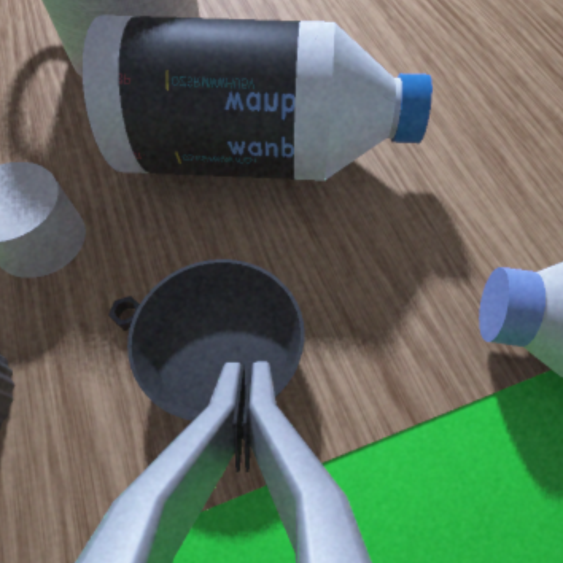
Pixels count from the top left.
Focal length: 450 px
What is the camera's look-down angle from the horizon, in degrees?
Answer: Approx. 60°.
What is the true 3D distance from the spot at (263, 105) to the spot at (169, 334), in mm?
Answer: Approx. 104 millimeters.
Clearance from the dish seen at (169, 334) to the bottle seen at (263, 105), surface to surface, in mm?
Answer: Approx. 48 millimeters.
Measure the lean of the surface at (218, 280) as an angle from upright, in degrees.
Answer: Approx. 20°.
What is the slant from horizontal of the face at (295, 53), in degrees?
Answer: Approx. 16°.
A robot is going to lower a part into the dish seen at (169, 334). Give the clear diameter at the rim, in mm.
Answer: Approx. 66 millimeters.
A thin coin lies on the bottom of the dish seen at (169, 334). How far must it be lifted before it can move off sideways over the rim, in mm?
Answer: Approx. 17 millimeters.
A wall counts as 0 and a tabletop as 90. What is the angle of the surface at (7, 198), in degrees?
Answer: Approx. 90°.
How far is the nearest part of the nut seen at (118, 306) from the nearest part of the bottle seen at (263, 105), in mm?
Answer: Approx. 63 millimeters.
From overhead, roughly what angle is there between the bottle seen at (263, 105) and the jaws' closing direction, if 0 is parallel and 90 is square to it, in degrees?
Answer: Approx. 5°.
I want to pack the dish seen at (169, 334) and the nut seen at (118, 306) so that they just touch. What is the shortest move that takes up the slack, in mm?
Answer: Approx. 10 millimeters.
